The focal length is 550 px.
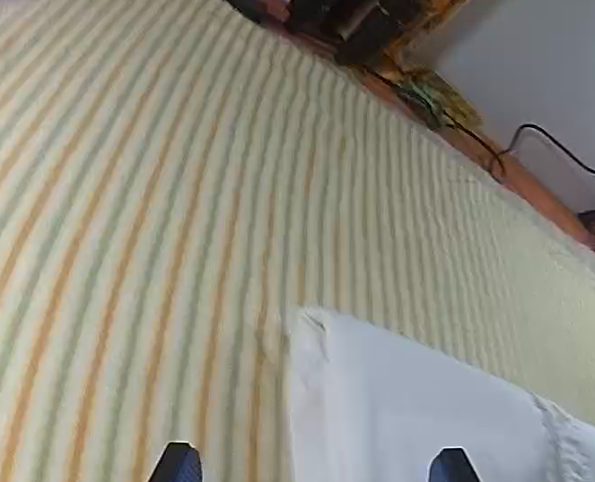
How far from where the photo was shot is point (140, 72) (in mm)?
246

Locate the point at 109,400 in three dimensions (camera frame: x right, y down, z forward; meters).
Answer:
(-0.054, 0.045, 0.146)

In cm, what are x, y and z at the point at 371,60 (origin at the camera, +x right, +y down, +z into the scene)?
(5.5, -13.8, 40.1)

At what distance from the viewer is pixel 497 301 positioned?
0.311 m

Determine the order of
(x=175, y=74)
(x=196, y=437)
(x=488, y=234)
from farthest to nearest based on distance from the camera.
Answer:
(x=488, y=234) → (x=175, y=74) → (x=196, y=437)

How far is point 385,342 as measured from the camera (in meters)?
0.198

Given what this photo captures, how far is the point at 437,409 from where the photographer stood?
7.43 inches

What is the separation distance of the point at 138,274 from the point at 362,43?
277 mm

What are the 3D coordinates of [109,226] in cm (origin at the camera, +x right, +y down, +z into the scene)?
(-6.5, -0.6, 18.4)

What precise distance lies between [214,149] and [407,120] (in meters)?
0.195

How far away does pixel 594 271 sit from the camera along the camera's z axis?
462 mm

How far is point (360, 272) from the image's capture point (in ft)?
0.816

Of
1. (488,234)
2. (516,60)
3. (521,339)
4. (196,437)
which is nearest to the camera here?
(196,437)

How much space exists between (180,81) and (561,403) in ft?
0.896

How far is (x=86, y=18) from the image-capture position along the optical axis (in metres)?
0.250

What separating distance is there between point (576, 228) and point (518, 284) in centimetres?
23.9

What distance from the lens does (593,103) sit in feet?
1.488

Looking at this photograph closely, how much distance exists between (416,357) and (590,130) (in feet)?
1.286

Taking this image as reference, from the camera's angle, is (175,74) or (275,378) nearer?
(275,378)

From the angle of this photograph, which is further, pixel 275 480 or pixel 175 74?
pixel 175 74

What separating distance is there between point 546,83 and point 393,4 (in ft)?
0.588

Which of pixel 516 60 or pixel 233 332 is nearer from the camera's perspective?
pixel 233 332

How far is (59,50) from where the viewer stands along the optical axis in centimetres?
22.5
